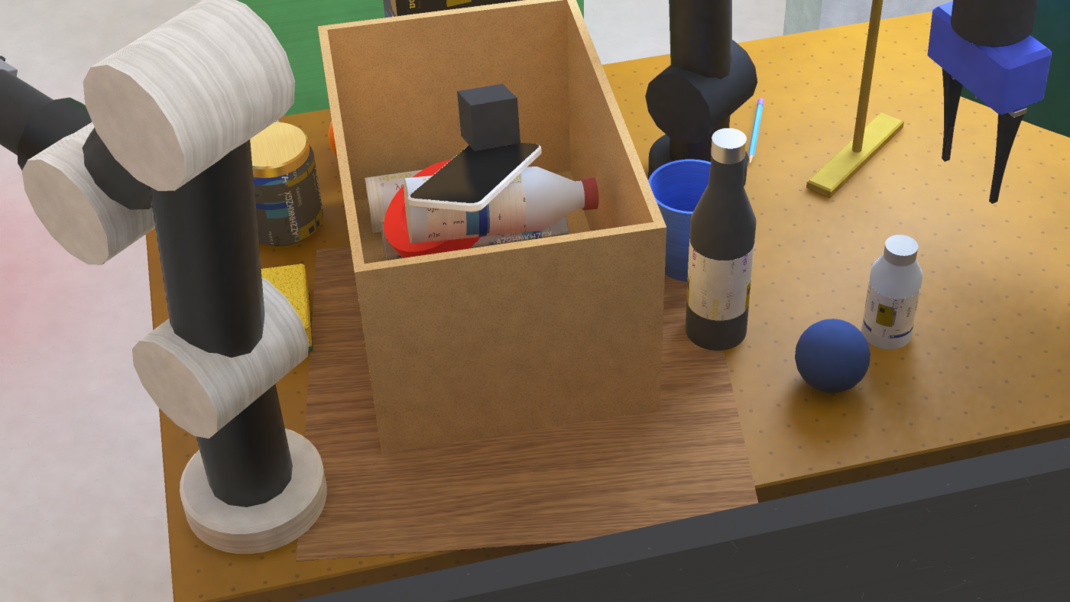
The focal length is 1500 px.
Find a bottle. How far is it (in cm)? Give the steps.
Location: (893, 294)
Edge pixels: (868, 287), (919, 296)
Size in the image = √((919 - 868)² + (296 - 287)²) = 52 px
True size ≈ 4.7 cm
Distance = focal length × true size / size in the image = 1500 × 4.7 / 52 = 135.6 cm
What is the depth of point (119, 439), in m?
2.337
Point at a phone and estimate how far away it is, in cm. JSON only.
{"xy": [474, 178], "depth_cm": 136.4}
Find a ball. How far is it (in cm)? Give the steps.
Location: (832, 355)
Edge pixels: (806, 329), (858, 381)
Size in the image = √((858 - 806)² + (381 - 329)²) = 74 px
True size ≈ 6.6 cm
Distance = focal length × true size / size in the image = 1500 × 6.6 / 74 = 133.8 cm
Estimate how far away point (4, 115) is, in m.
1.179
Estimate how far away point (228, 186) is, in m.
1.040
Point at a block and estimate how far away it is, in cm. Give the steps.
Location: (488, 117)
Edge pixels: (484, 87), (494, 147)
Size in the image = √((494 - 484)² + (147 - 87)²) = 61 px
True size ≈ 5.8 cm
Distance = focal length × true size / size in the image = 1500 × 5.8 / 61 = 142.6 cm
